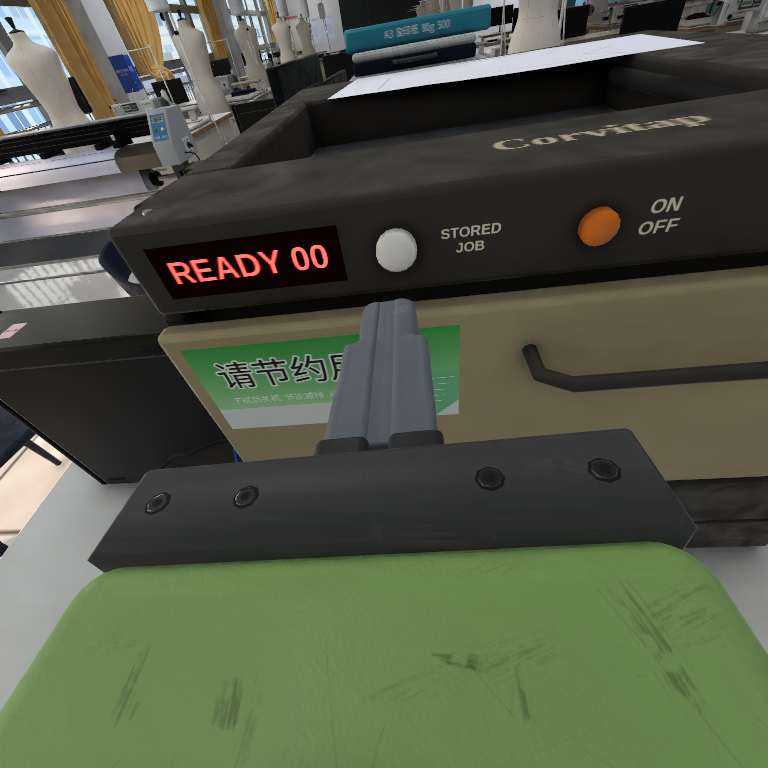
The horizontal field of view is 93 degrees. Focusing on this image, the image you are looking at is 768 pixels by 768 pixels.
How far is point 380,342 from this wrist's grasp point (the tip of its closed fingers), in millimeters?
34

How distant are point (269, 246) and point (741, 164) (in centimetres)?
23.1

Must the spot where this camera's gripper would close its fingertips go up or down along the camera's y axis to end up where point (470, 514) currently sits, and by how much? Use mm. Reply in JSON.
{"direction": "down", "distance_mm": 42}

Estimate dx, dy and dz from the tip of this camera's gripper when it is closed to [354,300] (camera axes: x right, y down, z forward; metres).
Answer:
(-0.024, -0.034, 0.094)

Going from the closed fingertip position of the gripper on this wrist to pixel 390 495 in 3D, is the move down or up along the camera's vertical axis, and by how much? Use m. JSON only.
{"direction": "down", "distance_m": 0.041}

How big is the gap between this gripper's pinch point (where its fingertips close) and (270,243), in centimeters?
9.7

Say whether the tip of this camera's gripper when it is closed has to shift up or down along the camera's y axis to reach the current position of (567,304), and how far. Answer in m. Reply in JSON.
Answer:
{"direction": "up", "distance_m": 0.022}

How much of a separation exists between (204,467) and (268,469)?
0.048 ft

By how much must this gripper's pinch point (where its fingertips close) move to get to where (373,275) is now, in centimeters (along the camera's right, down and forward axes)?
(-1.0, -4.1, 5.9)

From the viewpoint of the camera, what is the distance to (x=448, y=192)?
7.06 inches

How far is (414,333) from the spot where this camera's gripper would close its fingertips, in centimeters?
2.9

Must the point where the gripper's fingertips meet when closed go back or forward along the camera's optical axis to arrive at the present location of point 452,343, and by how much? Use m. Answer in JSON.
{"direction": "forward", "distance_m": 0.070}

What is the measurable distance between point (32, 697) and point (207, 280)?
206 mm

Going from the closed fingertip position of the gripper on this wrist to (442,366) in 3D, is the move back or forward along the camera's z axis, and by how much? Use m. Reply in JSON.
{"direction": "forward", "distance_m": 0.083}

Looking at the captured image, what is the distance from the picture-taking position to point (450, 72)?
496mm

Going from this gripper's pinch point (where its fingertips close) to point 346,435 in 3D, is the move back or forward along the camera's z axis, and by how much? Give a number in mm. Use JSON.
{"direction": "back", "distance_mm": 64}

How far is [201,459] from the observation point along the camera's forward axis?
1.824 feet

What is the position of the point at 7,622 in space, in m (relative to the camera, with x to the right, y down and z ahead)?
(-0.496, 0.314, 0.480)

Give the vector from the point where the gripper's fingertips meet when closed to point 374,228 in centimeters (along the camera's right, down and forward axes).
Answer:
(-0.9, -6.0, 4.0)

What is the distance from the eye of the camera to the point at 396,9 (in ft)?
47.44
